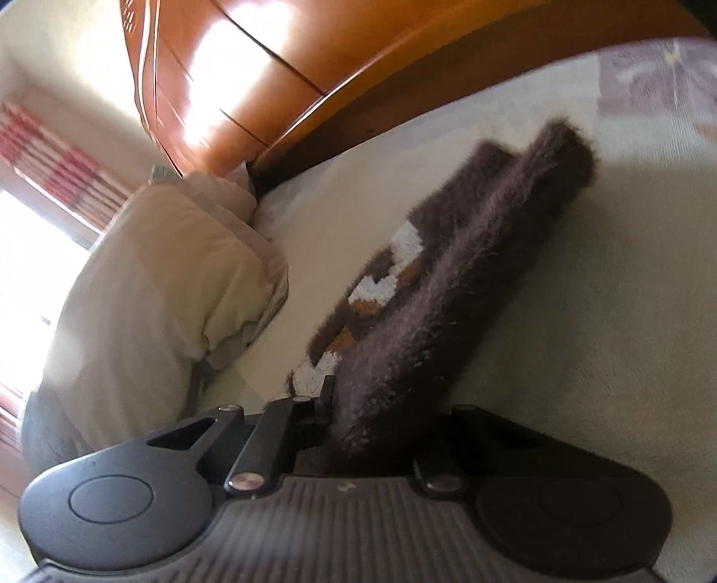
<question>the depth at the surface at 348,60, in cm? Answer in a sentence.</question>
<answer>The image puts the surface at 348,60 at a depth of 28.9 cm.</answer>
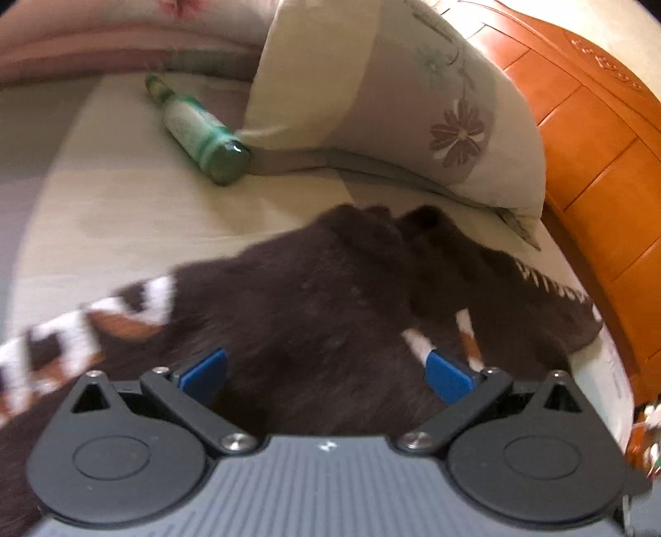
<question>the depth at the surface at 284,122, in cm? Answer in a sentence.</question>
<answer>The image puts the surface at 284,122 at a depth of 29.8 cm.</answer>
